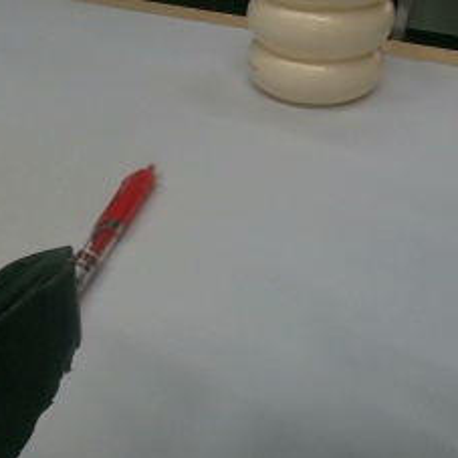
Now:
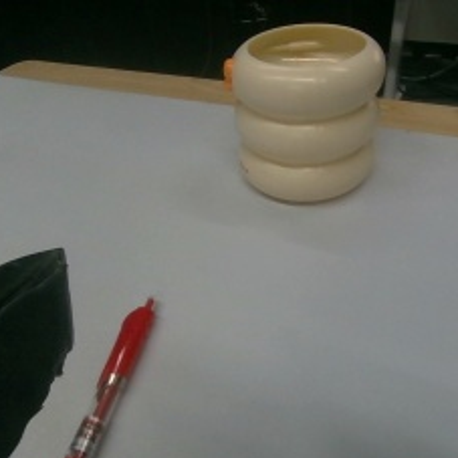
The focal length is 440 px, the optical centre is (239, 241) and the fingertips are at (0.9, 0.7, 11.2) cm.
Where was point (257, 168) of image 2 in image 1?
[266, 65]
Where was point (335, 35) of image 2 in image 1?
out of view
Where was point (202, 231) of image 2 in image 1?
[206, 120]
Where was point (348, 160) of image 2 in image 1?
[358, 62]
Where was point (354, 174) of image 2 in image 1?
[363, 79]
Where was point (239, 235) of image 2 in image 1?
[243, 126]
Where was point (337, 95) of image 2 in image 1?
out of view
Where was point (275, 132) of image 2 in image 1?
[288, 21]
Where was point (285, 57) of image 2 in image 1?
out of view
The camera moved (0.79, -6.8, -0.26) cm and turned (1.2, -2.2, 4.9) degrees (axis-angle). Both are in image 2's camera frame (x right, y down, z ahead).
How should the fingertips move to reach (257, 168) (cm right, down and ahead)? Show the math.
Match in image 1: (266, 65)
Lens distortion: small
With the camera's turn undone = (266, 65) rotated by (-1.2, 2.2, -4.9) degrees = (268, 73)
Disparity in y = 73 - 168 = -95 px
Pixels from centre = 73 - 241 = -168 px
Depth = (focal length · move down - pixels from centre · move ahead) / disparity = (440 · (-6.8) - (-168) · (-0.26)) / (-95) = (-2992 - 43.68) / (-95) = -3035.68 / (-95) = 32.0 cm
Right of the camera = (x - centre x) · depth / focal length = (257 - 239) · 32.0 / 440 = 1.3 cm
Down from the camera = (y - centre y) · depth / focal length = (168 - 241) · 32.0 / 440 = -5.3 cm
Offset = (right, down, depth) - fingertips = (1.3, -5.3, 32.0) - (0.9, 0.7, 11.2) = (0.4, -6.0, 20.8) cm
Between the fingers? no
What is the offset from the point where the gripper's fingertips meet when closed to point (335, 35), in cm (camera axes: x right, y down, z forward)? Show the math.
Match in image 1: out of view, so can't triangulate
Estimated depth ≈ 31.4 cm
Right of the camera = (x - centre x) · depth / focal length = (335 - 239) · 31.4 / 440 = 6.9 cm
Down from the camera = (y - centre y) · depth / focal length = (35 - 241) · 31.4 / 440 = -14.7 cm
Offset = (right, down, depth) - fingertips = (6.9, -14.7, 31.4) - (0.9, 0.7, 11.2) = (6.0, -15.4, 20.2) cm
Between the fingers? no
